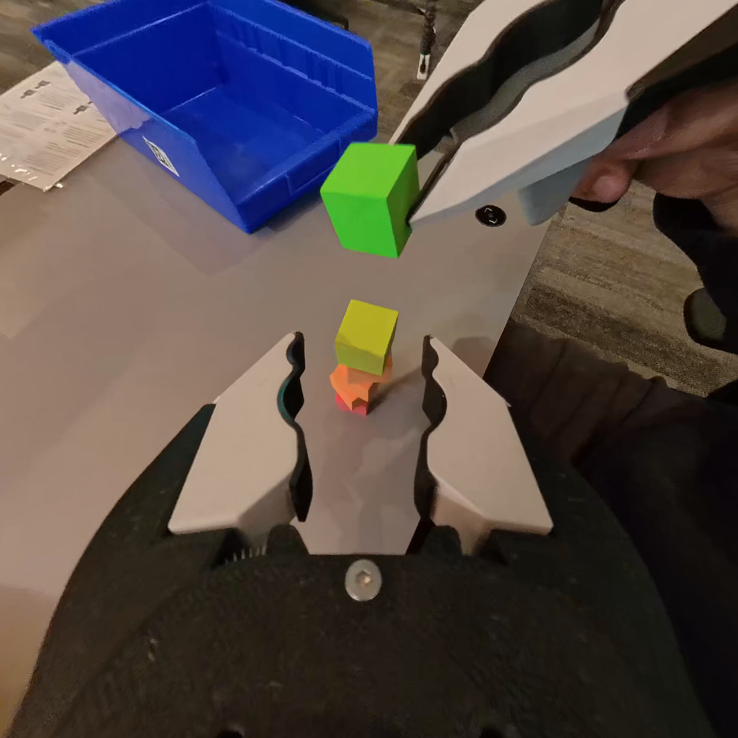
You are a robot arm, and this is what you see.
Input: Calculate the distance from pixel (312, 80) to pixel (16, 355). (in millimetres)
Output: about 428 millimetres
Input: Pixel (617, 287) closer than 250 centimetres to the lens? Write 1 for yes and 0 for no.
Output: 1
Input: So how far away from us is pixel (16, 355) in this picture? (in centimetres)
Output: about 28.1 centimetres
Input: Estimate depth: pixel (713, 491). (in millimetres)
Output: about 208 millimetres
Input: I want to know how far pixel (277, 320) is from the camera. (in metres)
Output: about 0.298 metres
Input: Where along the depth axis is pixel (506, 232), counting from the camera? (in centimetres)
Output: about 34.5 centimetres
